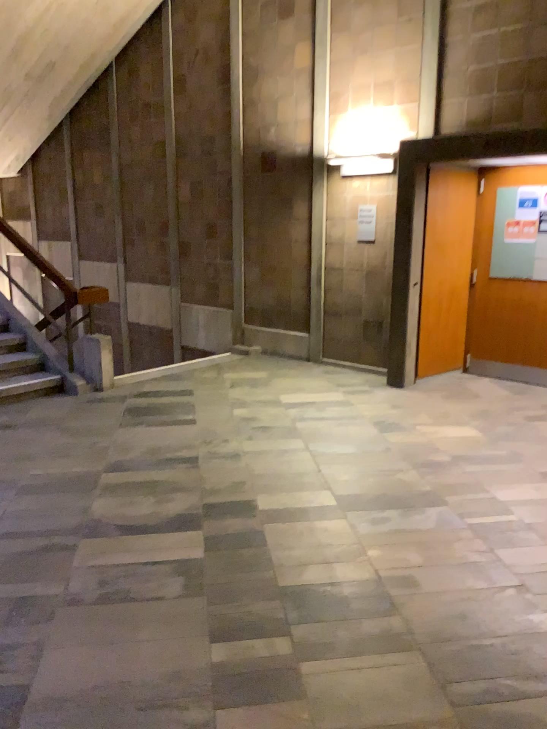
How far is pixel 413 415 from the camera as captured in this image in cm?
485

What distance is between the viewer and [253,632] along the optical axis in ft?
7.53

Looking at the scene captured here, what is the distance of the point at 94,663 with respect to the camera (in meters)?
2.13

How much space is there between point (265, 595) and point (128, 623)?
1.84 feet

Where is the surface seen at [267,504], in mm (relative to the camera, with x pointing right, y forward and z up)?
(-25, 3375, -823)

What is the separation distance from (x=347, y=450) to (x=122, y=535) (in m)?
1.72

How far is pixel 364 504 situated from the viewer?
3361 millimetres

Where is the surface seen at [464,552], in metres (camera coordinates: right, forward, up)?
(0.91, 2.85, -0.92)

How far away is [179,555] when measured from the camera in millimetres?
2838

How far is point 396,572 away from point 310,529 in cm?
53

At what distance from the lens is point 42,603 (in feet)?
8.08

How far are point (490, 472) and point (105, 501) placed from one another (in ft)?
7.65

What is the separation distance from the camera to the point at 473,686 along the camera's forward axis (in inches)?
80.0

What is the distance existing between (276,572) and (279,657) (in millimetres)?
551

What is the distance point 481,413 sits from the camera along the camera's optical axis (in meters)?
4.95

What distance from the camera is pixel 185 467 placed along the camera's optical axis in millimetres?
3889

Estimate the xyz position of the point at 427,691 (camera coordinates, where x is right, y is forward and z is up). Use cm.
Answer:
(51, 200, -111)
